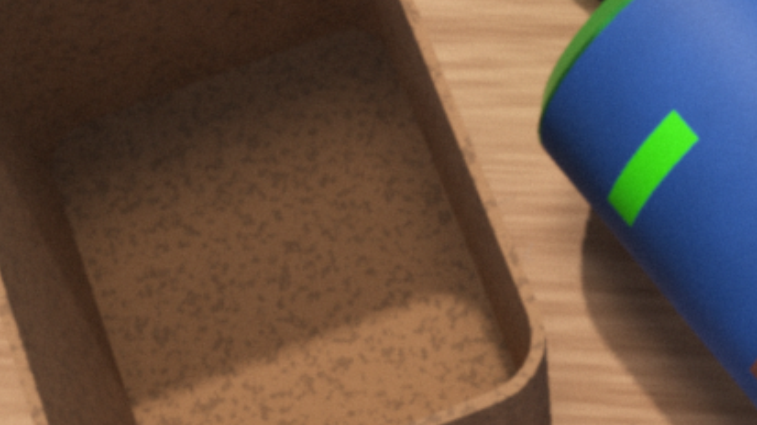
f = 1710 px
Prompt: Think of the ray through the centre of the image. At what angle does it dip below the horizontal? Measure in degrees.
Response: Around 69 deg

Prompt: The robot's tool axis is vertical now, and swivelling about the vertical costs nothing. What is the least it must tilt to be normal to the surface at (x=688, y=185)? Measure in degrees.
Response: Around 46 deg

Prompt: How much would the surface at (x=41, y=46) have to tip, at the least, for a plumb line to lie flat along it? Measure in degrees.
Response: Around 0 deg

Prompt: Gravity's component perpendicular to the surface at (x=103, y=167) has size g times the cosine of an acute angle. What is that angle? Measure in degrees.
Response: Around 0 deg

